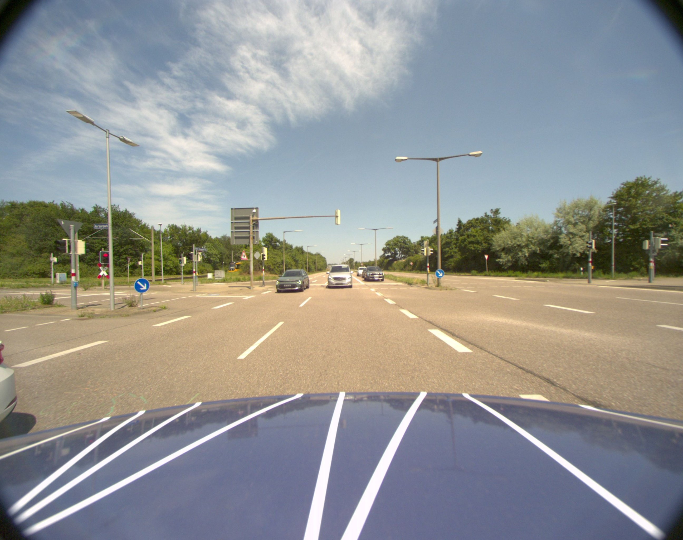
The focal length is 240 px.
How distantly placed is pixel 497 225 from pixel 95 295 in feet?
149

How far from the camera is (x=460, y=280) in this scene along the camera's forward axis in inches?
916

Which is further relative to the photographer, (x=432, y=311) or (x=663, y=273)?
(x=663, y=273)

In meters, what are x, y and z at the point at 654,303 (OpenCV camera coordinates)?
(11.24, 1.10, 8.65)

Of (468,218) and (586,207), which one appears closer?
(586,207)

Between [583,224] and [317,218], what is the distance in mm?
29235

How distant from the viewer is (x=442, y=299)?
11.1m

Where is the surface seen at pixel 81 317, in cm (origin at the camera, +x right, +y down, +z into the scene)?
(-956, 163, 877)

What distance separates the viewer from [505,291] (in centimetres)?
1327

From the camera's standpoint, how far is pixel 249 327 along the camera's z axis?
7088 mm

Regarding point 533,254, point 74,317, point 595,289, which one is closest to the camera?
point 74,317

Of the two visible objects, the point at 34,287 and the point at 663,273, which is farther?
the point at 34,287

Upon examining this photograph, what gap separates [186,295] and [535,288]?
22437mm

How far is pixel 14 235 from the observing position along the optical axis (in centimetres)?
4396

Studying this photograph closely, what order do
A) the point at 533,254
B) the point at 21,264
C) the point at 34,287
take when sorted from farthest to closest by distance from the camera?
the point at 21,264, the point at 533,254, the point at 34,287

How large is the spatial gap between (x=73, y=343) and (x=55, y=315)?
6.20 m

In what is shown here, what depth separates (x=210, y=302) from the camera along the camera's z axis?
12.8 meters

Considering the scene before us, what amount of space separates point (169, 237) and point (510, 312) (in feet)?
279

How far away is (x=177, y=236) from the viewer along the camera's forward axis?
204ft

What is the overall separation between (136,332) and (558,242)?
3945 cm

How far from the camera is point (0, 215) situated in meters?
47.8

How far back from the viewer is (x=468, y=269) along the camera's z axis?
41.9 metres

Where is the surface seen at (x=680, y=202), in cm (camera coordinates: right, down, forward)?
(3178, -656, 2255)
